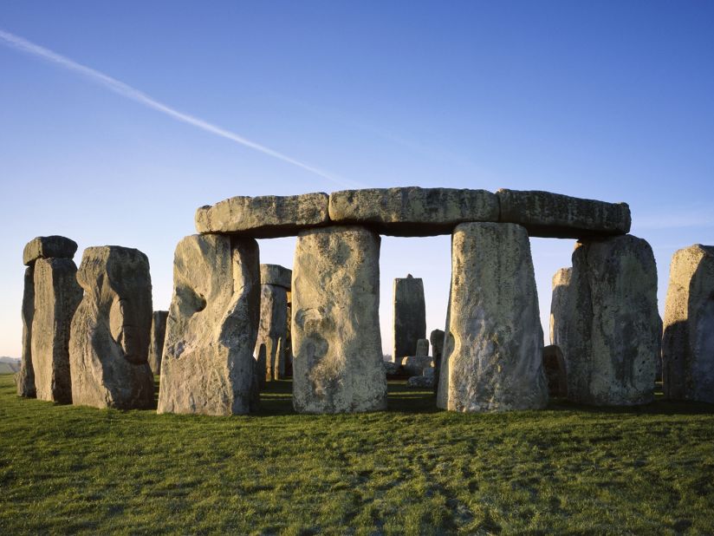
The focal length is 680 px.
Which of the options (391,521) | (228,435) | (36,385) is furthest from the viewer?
(36,385)

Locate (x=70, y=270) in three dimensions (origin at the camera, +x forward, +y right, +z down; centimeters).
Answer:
(1120, -461, 4)

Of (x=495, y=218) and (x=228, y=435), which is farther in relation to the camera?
(x=495, y=218)

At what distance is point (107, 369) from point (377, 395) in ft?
12.6

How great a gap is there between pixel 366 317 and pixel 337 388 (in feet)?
3.18

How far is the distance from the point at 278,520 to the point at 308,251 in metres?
4.74

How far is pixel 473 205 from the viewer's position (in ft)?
28.6

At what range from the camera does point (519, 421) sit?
779cm

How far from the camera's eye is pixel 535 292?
28.9 ft

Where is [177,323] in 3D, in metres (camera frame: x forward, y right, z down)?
(9.51, -2.47, 0.76)

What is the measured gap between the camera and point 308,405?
8.81 m

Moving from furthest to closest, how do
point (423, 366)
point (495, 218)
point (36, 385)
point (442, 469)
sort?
point (423, 366)
point (36, 385)
point (495, 218)
point (442, 469)

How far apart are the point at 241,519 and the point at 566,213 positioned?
6076mm

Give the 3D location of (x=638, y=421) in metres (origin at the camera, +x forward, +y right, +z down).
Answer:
(7.64, 3.18, 1.74)

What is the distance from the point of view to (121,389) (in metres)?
9.59

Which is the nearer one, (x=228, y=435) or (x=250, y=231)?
(x=228, y=435)

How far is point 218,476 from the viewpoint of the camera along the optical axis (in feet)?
19.2

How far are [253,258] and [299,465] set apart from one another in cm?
402

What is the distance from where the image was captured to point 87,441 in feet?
24.0

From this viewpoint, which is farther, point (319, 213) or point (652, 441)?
point (319, 213)

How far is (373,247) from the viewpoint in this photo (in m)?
8.97

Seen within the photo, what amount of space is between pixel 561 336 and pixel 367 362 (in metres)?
5.78

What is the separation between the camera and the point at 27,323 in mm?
12257
